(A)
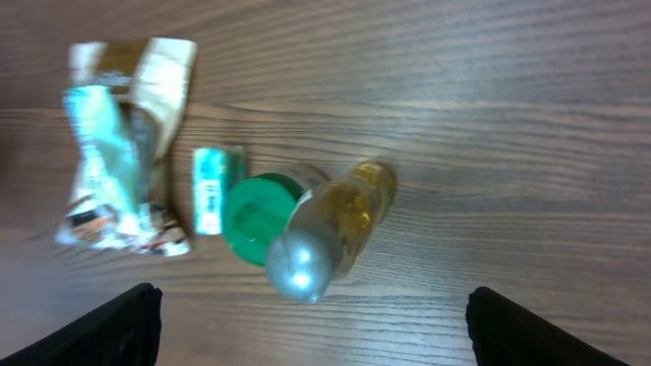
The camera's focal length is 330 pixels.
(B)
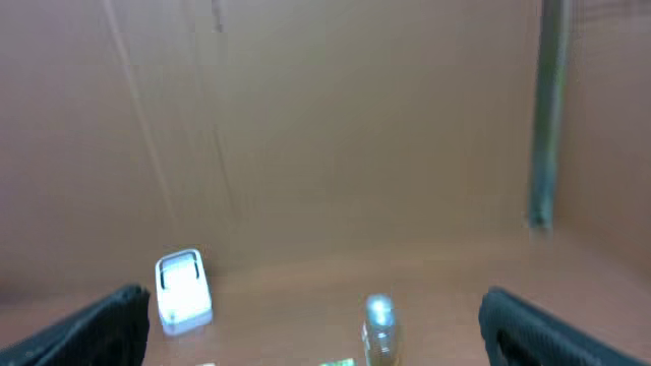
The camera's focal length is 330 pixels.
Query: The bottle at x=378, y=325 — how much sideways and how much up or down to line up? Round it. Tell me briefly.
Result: Roughly 6 centimeters to the right and 21 centimeters down.
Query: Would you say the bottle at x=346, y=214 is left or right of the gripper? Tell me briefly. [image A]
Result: Right, I think.
